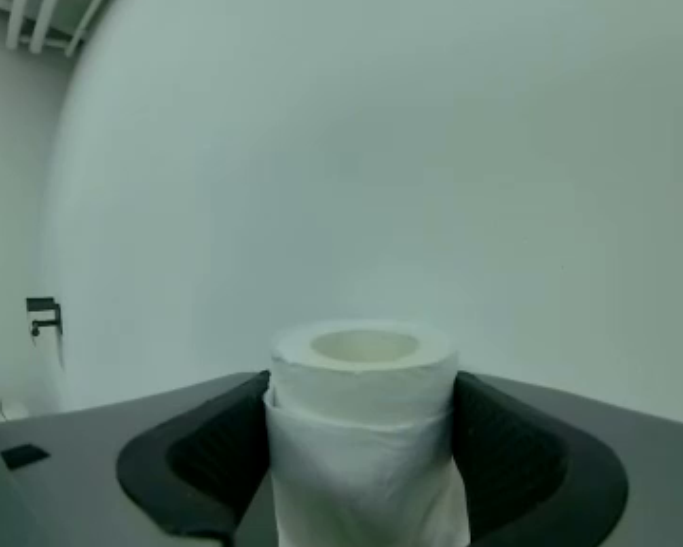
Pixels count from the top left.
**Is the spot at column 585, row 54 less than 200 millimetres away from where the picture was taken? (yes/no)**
yes

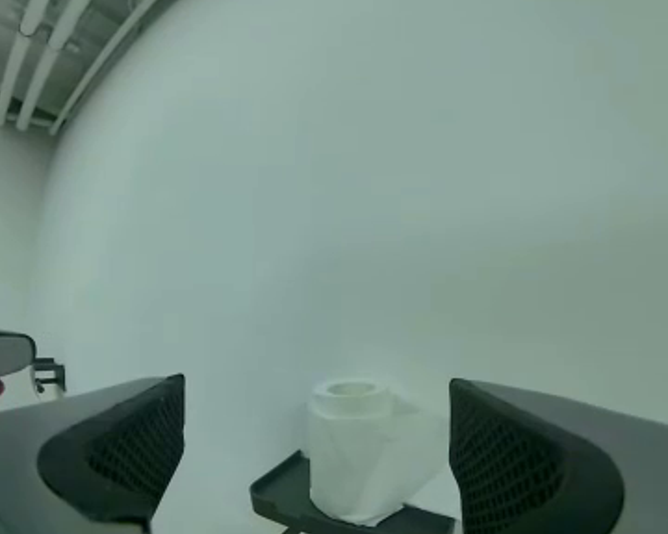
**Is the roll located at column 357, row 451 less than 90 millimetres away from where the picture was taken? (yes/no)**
no

